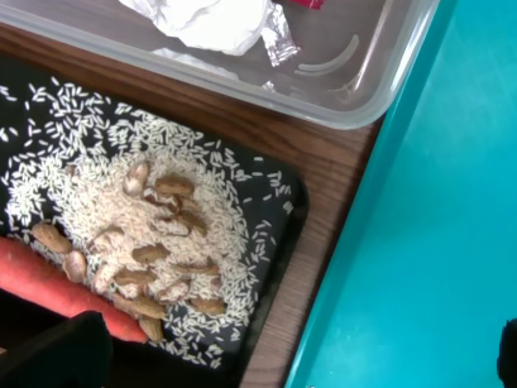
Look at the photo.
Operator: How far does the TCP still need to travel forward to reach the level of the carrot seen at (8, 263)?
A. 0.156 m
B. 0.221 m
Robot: A.
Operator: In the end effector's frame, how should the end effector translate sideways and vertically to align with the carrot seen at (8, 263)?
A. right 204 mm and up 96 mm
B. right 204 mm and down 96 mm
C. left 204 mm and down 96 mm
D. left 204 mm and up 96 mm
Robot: C.
